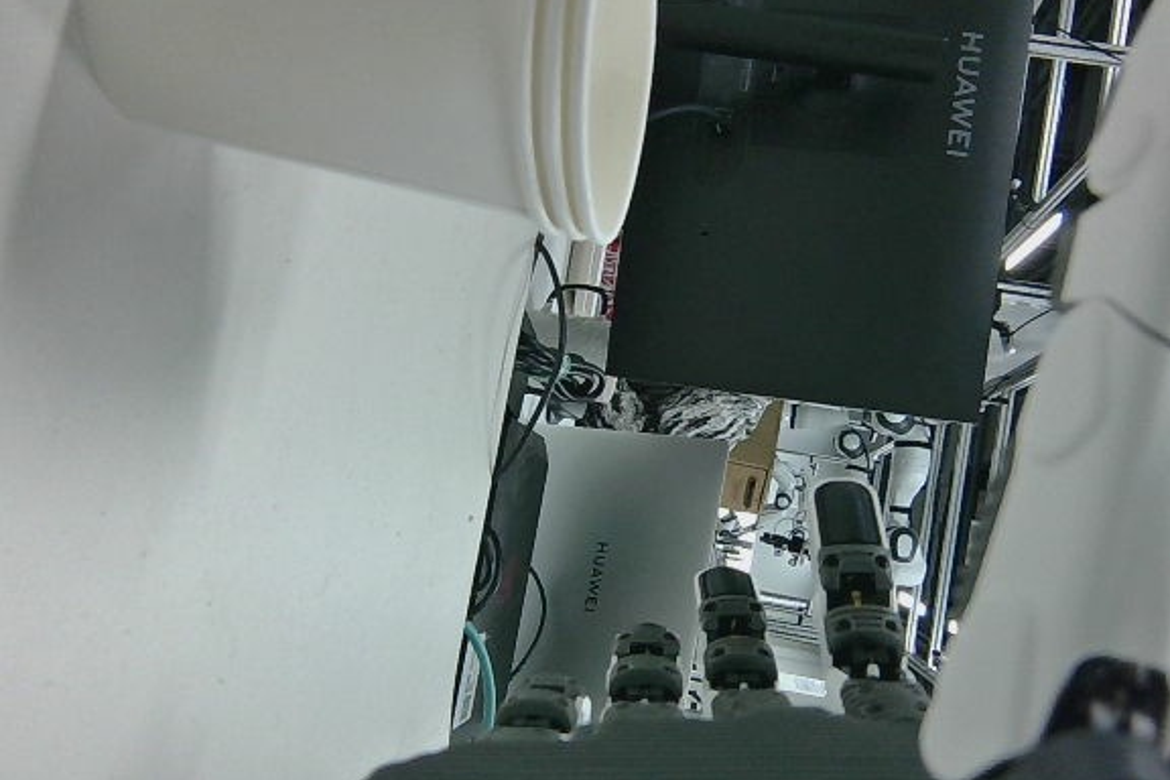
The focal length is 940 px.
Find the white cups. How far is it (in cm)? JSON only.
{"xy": [388, 74], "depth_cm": 19.2}
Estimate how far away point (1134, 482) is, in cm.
7.4
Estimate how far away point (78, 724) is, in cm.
24.4
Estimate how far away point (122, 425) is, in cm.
24.3
